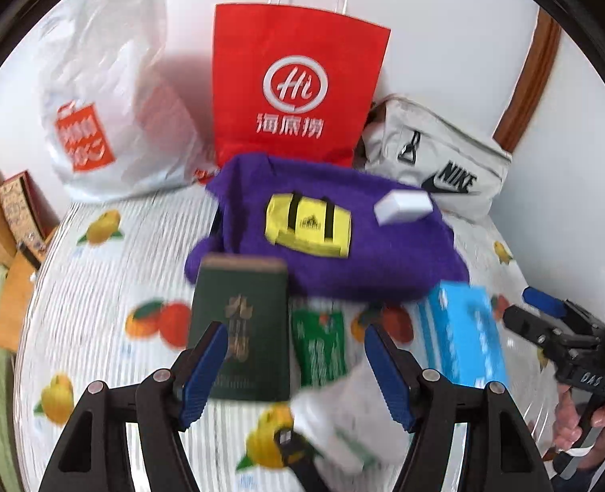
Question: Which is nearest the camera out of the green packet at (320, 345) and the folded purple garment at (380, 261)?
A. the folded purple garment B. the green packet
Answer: B. the green packet

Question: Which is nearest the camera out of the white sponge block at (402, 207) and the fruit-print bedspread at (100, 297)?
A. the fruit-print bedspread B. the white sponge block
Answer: A. the fruit-print bedspread

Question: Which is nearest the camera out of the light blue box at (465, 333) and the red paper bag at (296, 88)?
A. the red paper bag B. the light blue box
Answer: B. the light blue box

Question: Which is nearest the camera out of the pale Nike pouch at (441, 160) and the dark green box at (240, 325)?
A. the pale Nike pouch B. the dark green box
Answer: B. the dark green box

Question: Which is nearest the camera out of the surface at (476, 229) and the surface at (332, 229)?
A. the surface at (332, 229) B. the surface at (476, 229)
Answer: A. the surface at (332, 229)

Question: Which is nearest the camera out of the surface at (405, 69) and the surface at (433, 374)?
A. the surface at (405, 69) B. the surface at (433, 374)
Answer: B. the surface at (433, 374)

